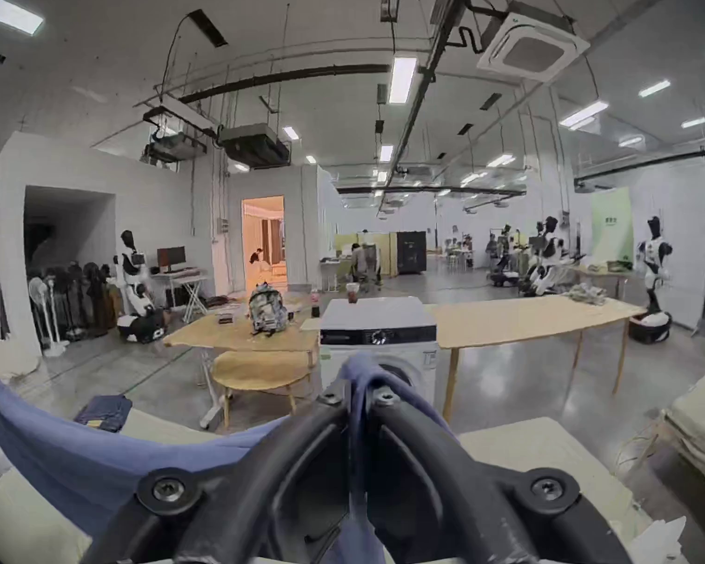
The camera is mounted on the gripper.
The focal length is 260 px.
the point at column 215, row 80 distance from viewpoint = 4.34 m
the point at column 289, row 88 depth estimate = 5.48 m
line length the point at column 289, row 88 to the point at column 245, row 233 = 4.06 m
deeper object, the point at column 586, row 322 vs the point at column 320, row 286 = the point at column 320, row 286
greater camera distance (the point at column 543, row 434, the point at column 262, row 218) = the point at column 262, row 218
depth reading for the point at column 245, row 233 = 6.70 m
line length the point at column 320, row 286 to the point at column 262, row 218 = 2.46 m
